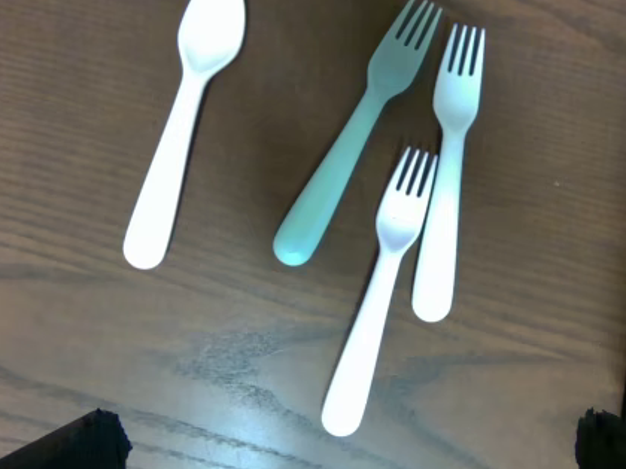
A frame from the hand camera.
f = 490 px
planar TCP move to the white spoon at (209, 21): left by 7.3 cm / up by 7.7 cm
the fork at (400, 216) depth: 26.6 cm
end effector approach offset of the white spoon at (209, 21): 21.8 cm
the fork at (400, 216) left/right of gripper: right
